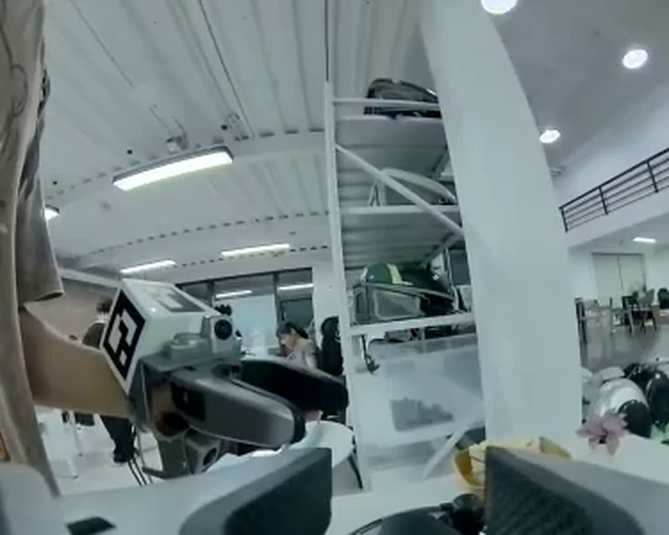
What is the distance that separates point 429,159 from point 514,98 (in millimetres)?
614

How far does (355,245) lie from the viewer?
1.40 metres

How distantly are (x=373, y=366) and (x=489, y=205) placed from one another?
2.278 feet

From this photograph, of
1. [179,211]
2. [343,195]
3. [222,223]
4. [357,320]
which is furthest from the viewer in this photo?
[222,223]

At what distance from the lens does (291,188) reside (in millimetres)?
3725

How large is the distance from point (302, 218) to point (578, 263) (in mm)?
6701

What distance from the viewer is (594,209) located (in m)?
4.62

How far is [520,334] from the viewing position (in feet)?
2.00

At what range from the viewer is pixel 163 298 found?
230 mm

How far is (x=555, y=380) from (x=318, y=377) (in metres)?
0.76

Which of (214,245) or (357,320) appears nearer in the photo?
(357,320)

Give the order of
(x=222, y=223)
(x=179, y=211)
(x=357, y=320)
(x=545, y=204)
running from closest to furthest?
(x=545, y=204), (x=357, y=320), (x=179, y=211), (x=222, y=223)

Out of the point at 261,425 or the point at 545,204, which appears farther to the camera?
the point at 545,204

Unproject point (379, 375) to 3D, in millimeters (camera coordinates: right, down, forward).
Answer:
(156, 401, 937)

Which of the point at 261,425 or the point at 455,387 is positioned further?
the point at 455,387

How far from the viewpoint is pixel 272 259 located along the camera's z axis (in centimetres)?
587.5

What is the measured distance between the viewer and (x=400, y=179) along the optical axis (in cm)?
111.0

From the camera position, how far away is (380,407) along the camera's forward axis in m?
0.91

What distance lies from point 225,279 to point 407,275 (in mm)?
5546

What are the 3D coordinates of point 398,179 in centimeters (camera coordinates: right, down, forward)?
(25.7, -37.9, 110.9)

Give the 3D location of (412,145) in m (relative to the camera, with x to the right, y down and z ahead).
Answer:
(0.358, -0.611, 1.256)

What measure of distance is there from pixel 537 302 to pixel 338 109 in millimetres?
1092

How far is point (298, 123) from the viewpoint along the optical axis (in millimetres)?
2514
